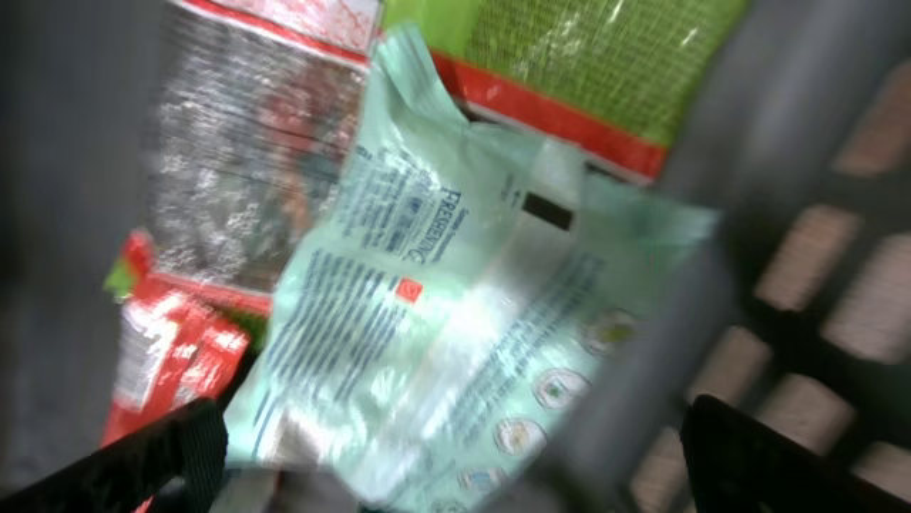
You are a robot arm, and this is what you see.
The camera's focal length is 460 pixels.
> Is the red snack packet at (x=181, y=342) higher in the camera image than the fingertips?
Yes.
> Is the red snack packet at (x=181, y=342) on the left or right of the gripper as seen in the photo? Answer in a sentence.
Aligning the TCP with the red snack packet at (x=181, y=342) requires a shift to the left.
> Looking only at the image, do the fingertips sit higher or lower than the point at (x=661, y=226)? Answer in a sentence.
In the image, the fingertips appear lower than the point at (x=661, y=226).
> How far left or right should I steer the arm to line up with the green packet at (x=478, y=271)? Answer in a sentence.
The sideways correction needed to align the end effector with the green packet at (x=478, y=271) is 8 millimetres to the right.
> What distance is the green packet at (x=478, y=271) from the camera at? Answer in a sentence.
The distance between the lens and the green packet at (x=478, y=271) is 146 millimetres.
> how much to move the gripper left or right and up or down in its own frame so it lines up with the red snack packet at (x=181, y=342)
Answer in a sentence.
The in-plane displacement from the gripper axis to the red snack packet at (x=181, y=342) amounts to 100 millimetres to the left and 29 millimetres down.
